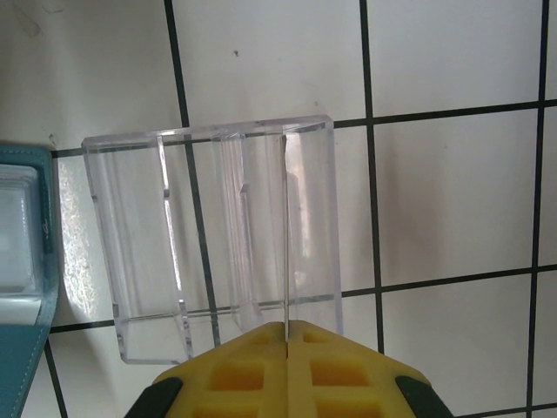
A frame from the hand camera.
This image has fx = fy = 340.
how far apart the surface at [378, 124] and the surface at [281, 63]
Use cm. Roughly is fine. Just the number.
6
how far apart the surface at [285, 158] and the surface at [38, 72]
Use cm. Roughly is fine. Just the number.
13
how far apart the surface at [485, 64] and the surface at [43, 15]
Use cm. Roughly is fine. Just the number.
23
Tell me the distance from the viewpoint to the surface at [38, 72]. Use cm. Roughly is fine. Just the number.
17
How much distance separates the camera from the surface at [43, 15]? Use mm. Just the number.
170
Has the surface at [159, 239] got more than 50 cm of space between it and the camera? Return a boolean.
False
